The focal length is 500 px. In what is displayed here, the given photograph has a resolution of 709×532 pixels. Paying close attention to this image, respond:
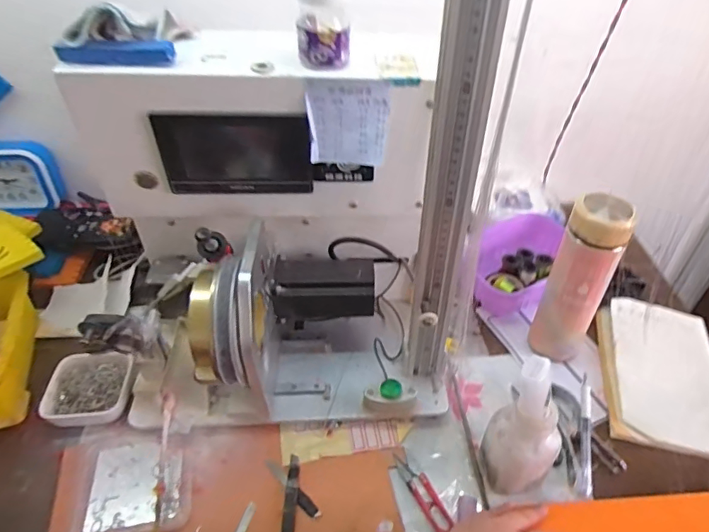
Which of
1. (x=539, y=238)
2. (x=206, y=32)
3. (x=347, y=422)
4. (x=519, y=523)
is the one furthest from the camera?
(x=539, y=238)

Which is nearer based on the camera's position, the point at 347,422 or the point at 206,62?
the point at 206,62

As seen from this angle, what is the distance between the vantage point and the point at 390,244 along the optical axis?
68.9 cm

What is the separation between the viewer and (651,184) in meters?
0.895

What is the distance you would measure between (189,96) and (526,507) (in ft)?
1.822

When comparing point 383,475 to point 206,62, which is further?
point 383,475

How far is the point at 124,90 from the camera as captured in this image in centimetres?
49.3

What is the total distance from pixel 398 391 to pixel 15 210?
0.619m

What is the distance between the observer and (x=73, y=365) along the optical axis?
58.5 centimetres

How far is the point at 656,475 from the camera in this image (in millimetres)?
509

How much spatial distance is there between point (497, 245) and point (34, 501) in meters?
0.643

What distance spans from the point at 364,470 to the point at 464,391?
15.5cm

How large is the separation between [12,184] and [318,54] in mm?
590

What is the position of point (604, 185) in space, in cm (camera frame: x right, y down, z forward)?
(46.0, -14.7, 88.4)

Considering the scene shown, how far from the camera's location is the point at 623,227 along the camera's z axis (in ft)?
1.568

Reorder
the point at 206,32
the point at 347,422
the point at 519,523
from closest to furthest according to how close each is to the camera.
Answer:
the point at 519,523, the point at 206,32, the point at 347,422

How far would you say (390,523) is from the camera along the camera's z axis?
0.485 meters

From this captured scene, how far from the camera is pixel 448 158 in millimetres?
391

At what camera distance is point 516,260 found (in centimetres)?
71.5

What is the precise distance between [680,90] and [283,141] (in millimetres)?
657

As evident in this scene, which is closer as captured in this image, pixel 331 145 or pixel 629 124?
pixel 331 145

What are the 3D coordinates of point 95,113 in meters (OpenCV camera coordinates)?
(-0.237, -0.140, 0.483)

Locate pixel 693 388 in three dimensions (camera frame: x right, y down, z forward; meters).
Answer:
(0.415, 0.149, 0.581)
